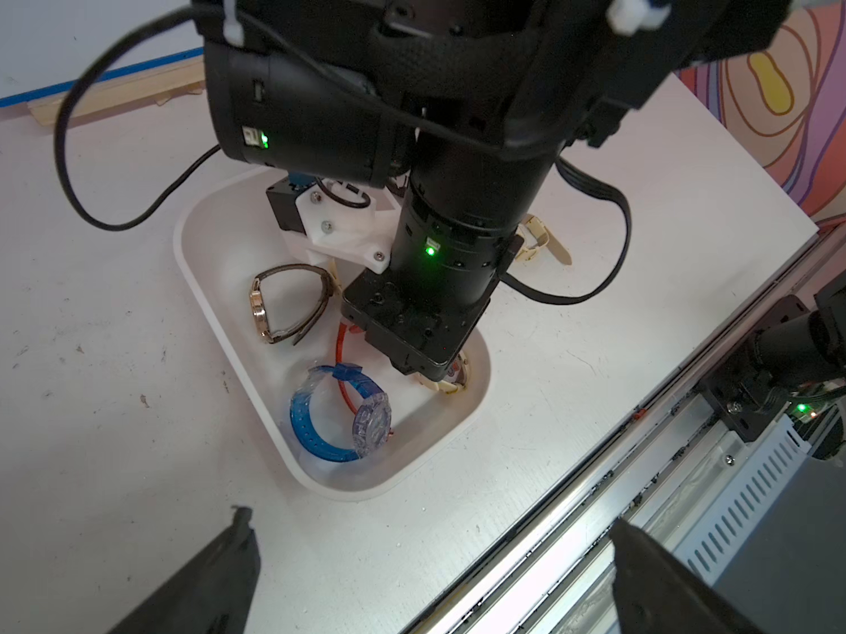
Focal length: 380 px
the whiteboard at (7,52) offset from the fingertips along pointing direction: 28 cm
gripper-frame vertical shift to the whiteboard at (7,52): Up by 14 cm
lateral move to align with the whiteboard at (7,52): Left by 32 cm
